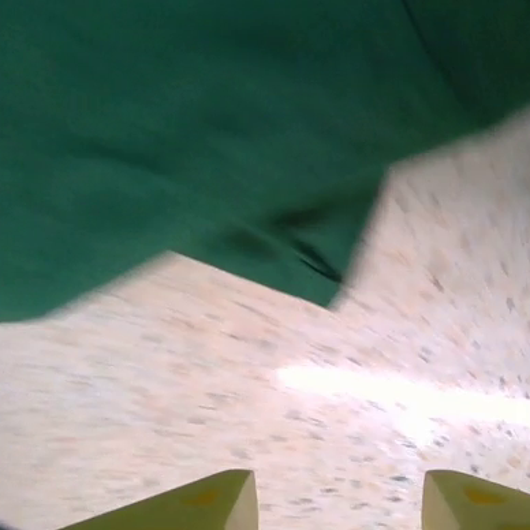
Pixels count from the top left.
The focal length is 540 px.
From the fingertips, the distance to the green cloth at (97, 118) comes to 17.5cm.
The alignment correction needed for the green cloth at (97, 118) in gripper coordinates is 9.1cm to the left and 4.4cm up.
